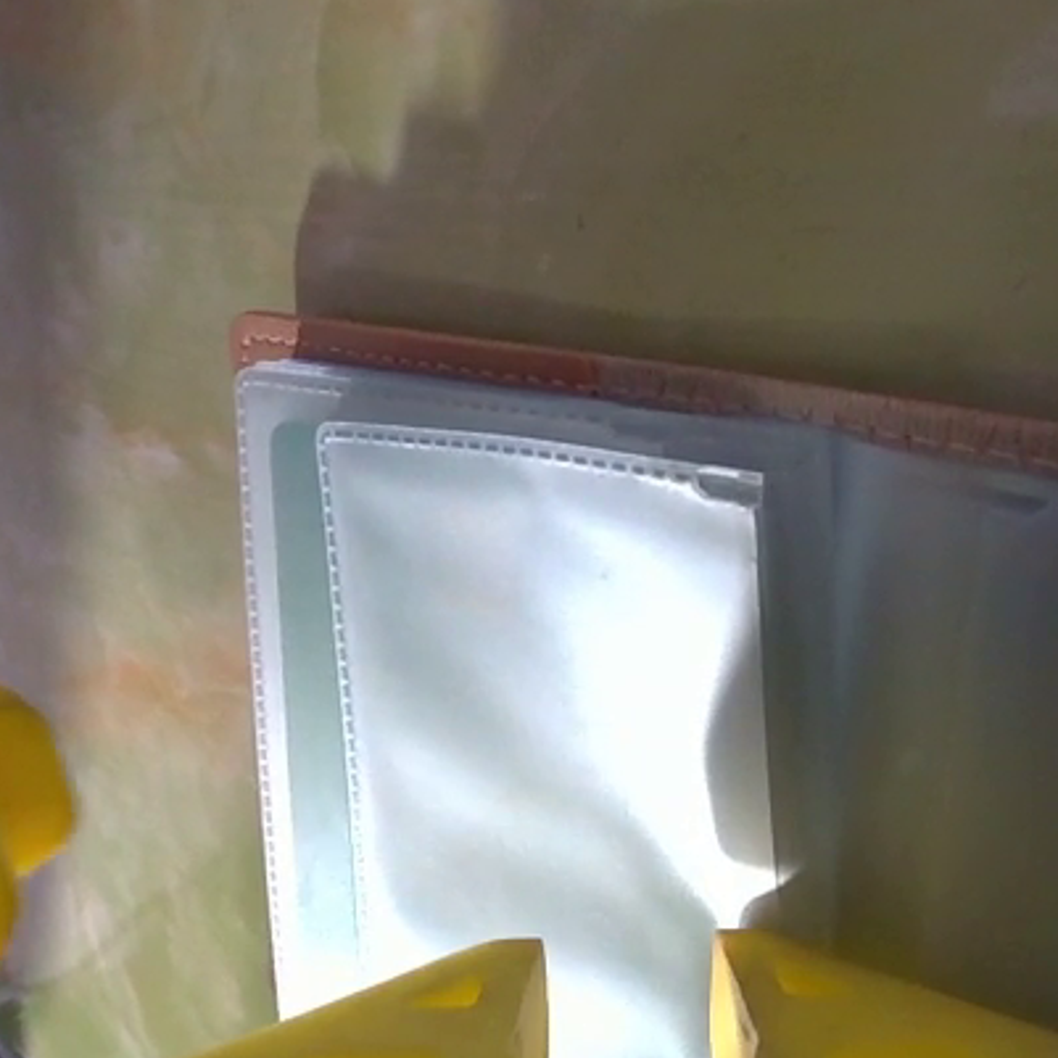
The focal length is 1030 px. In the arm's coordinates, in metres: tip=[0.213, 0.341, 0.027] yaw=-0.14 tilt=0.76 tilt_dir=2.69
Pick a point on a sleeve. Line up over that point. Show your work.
Sleeve: at (539, 713)
Going straight down, the gripper lands at: (681, 949)
Gap right in the image ≈ -0.015 m
Gap up in the image ≈ 0.021 m
Image right, in the arm's axes = (cos(yaw), sin(yaw)) = (cos(-0.14), sin(-0.14)) = (0.990, -0.140)
Image up, in the arm's axes = (-sin(yaw), cos(yaw)) = (0.140, 0.990)
Move = gap right × image right + gap up × image up = -0.015 × (0.990, -0.140) + 0.021 × (0.140, 0.990) = (-0.012, 0.023) m
New position = tip + move = (0.213, 0.341) + (-0.012, 0.023) = (0.201, 0.364) m
Distance to move = √((-0.012)² + 0.023²) = 0.026 m
Lined up before the move (within 0.02 m)? 0.026 ≥ 0.02, so no
